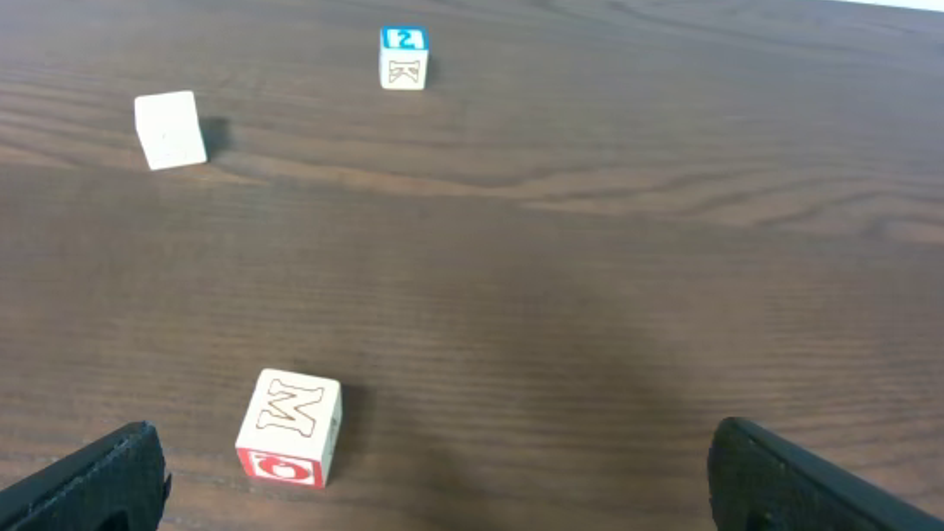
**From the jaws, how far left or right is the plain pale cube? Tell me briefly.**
About 0.140 metres left.

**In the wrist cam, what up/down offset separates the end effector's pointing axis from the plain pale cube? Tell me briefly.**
Target offset 0.008 metres up.

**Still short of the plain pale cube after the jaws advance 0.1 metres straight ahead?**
yes

